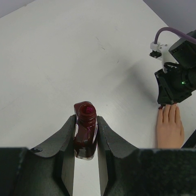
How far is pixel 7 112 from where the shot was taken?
430mm

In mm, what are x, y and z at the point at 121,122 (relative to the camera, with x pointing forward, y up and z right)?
(499, -77, 73)

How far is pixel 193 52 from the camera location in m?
0.323

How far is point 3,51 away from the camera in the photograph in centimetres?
47.4

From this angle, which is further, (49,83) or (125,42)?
(125,42)

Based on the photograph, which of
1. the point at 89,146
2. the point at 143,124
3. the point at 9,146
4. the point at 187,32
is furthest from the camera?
the point at 187,32

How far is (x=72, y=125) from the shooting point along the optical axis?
117 millimetres

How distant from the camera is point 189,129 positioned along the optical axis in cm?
54.9

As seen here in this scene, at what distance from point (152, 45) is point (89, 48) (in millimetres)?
215

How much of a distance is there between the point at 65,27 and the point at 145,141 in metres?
0.456

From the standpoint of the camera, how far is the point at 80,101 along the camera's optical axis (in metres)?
0.487

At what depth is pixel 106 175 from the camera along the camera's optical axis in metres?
0.061

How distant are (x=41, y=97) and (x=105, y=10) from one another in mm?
400

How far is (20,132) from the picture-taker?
0.425 m

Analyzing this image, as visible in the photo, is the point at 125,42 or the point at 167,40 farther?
the point at 167,40

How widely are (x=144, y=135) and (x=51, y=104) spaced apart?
30.2 cm

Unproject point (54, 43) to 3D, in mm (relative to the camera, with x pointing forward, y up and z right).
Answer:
(518, 177, -143)
